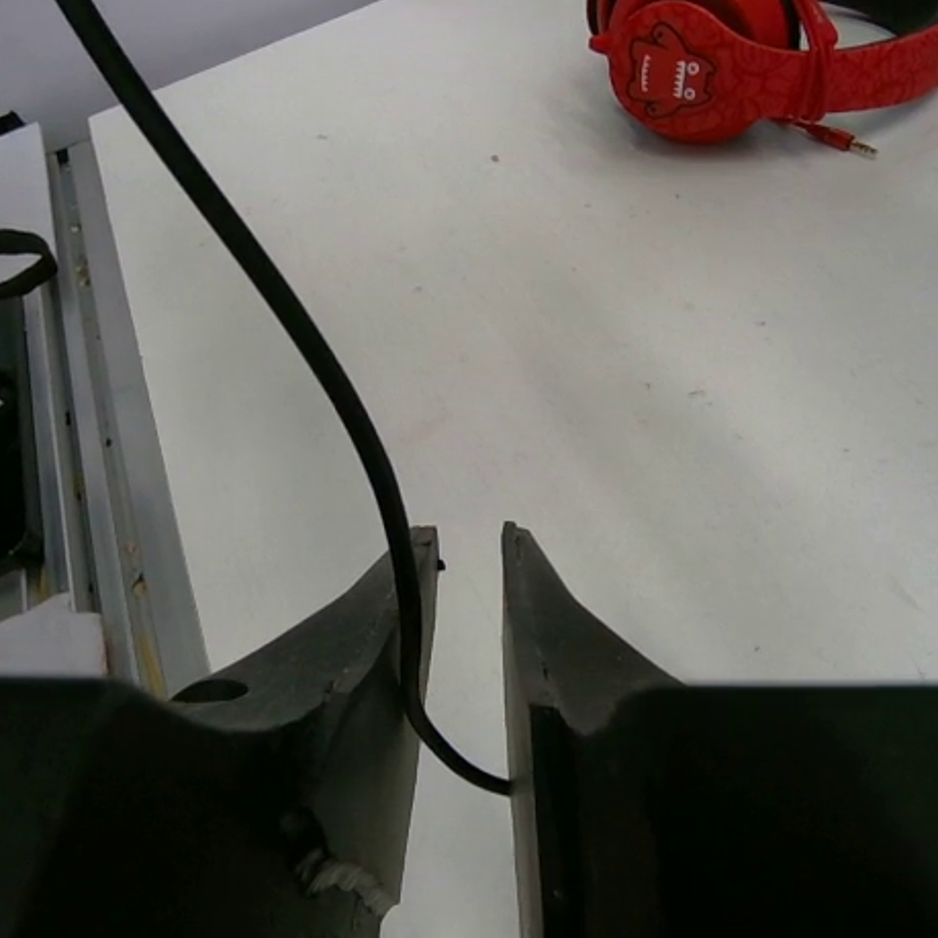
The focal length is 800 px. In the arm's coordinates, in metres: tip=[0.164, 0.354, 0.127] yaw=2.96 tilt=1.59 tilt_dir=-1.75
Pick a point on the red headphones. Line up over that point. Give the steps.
Red headphones: at (695, 33)
Going straight down, the gripper lands at: (546, 763)
Gap right in the image ≈ 0.084 m
Gap up in the image ≈ 0.281 m
Image right, in the arm's axes = (cos(yaw), sin(yaw)) = (cos(2.96), sin(2.96)) = (-0.984, 0.181)
Image up, in the arm's axes = (-sin(yaw), cos(yaw)) = (-0.181, -0.984)
Move = gap right * image right + gap up * image up = 0.084 * (-0.984, 0.181) + 0.281 * (-0.181, -0.984) = (-0.134, -0.261) m
Target = tip + move = (0.164, 0.354) + (-0.134, -0.261) = (0.030, 0.093) m
Distance to move = sqrt((-0.134)^2 + (-0.261)^2) = 0.293 m
Lined up already (within 0.02 m)? 0.293 >= 0.02, so no
